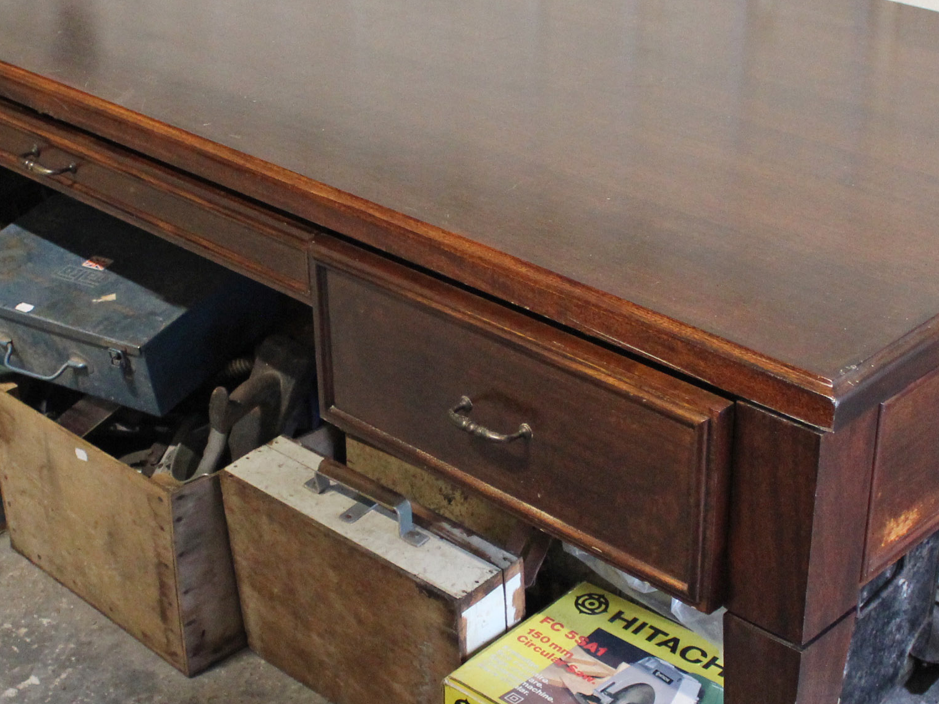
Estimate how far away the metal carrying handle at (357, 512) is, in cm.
192.1
